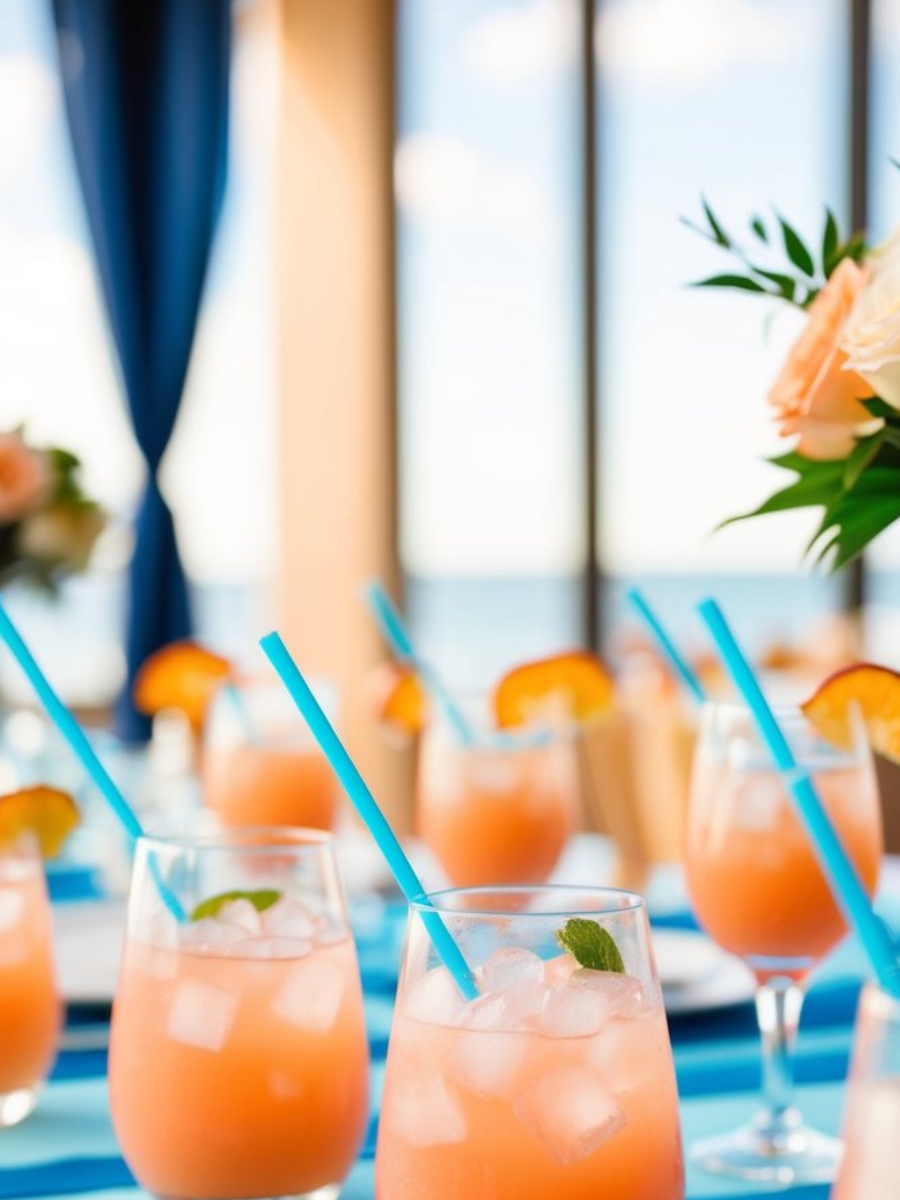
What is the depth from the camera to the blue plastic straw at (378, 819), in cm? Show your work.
Opposite edges: (267, 635), (475, 999)
Real size across the line of sight: about 13.3 cm
Size in the image = sqrt((475 - 267)^2 + (999 - 635)^2) = 419 px
Focal length: about 3440 px
Depth = focal length * real size / size in the image = 3440 * 13.3 / 419 = 109.2 cm
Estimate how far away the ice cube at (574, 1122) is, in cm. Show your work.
Opposite edges: (542, 1079), (600, 1147)
Real size across the line of sight: about 2.7 cm
Size in the image = sqrt((600 - 542)^2 + (1147 - 1079)^2) = 89 px
Depth = focal length * real size / size in the image = 3440 * 2.7 / 89 = 104.4 cm
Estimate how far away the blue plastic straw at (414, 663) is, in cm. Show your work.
Opposite edges: (368, 586), (467, 744)
Real size across the line of sight: about 8.2 cm
Size in the image = sqrt((467 - 368)^2 + (744 - 586)^2) = 186 px
Depth = focal length * real size / size in the image = 3440 * 8.2 / 186 = 151.7 cm
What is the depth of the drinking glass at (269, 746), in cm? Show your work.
Opposite edges: (269, 681), (269, 828)
Real size across the line of sight: about 7.0 cm
Size in the image = 828 - 681 = 147 px
Depth = focal length * real size / size in the image = 3440 * 7.0 / 147 = 163.8 cm
